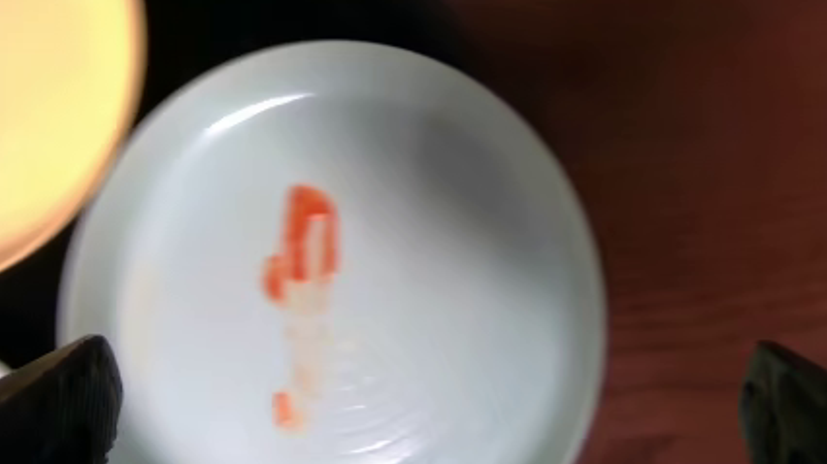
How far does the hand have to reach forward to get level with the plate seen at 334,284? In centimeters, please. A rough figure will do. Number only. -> 12
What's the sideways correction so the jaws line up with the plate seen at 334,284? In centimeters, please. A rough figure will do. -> left: 3
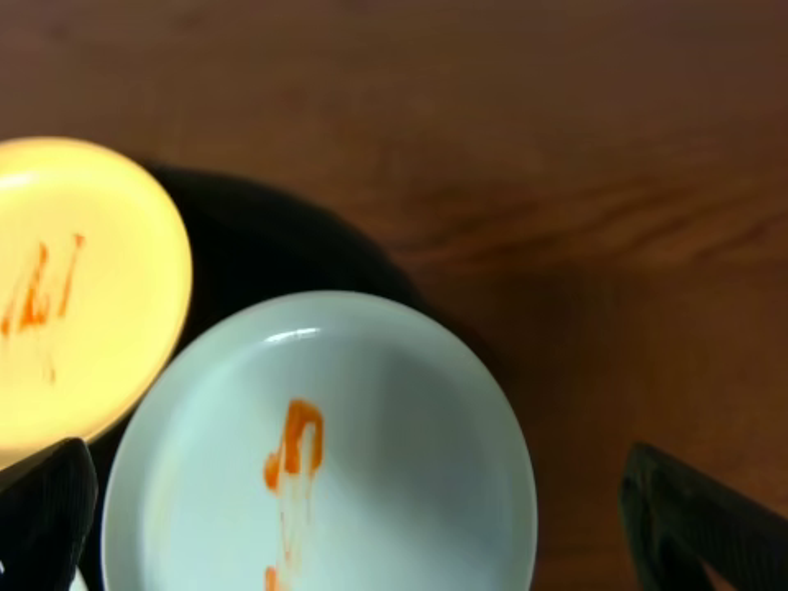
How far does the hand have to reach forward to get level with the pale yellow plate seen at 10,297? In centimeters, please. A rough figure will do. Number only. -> 19
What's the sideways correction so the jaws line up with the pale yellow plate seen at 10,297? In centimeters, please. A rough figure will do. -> left: 19
